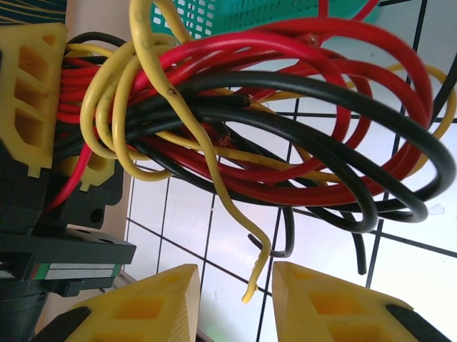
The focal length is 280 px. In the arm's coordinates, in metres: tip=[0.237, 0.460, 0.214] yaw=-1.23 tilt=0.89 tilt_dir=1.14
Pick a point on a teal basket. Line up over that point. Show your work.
Teal basket: at (207, 18)
Where the gripper would land: (387, 229)
Gap right in the image ≈ -0.178 m
Gap up in the image ≈ 0.261 m
Image right, in the arm's axes = (cos(yaw), sin(yaw)) = (cos(-1.23), sin(-1.23)) = (0.334, -0.942)
Image up, in the arm's axes = (-sin(yaw), cos(yaw)) = (0.942, 0.334)
Move = gap right * image right + gap up * image up = -0.178 * (0.334, -0.942) + 0.261 * (0.942, 0.334) = (0.186, 0.255) m
Target = tip + move = (0.237, 0.460) + (0.186, 0.255) = (0.423, 0.715) m
Distance to move = sqrt(0.186^2 + 0.255^2) = 0.316 m
Already lined up (within 0.02 m)? 0.316 >= 0.02, so no
